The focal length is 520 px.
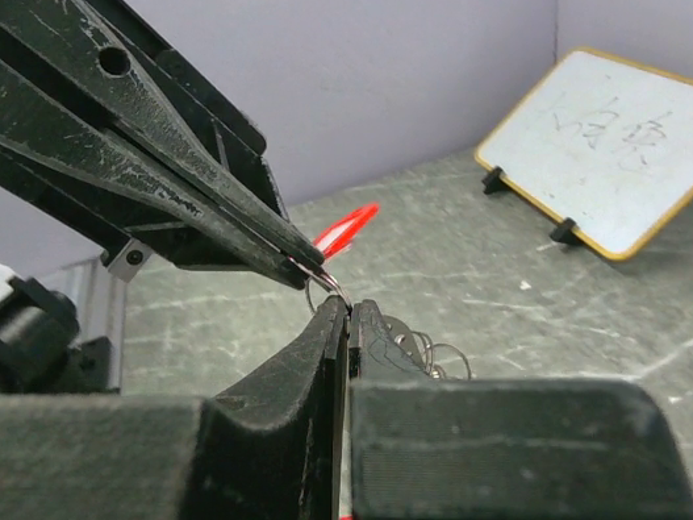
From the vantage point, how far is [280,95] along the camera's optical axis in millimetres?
711

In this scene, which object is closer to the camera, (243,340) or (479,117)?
(243,340)

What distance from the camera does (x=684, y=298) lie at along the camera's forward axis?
490 millimetres

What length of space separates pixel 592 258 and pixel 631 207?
6.9cm

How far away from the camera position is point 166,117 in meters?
0.145

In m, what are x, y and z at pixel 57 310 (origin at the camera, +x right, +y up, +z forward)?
(-0.250, -0.043, 0.459)

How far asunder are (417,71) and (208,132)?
2.087ft

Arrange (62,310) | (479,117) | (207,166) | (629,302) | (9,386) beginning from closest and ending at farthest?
(207,166)
(9,386)
(62,310)
(629,302)
(479,117)

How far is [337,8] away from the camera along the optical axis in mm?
674

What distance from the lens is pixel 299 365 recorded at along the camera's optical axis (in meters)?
0.094

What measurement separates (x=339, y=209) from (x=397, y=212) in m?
0.089

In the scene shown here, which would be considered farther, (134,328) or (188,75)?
(134,328)

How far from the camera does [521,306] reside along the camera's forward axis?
52.6 cm

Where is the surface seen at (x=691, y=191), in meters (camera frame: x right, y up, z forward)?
(0.342, 0.068, 0.491)

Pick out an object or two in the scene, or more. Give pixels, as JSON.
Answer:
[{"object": "red fob", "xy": [347, 229]}]

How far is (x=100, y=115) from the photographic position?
148 millimetres

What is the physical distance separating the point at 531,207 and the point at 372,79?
29.1cm

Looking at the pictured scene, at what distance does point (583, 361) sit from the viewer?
1.504 ft
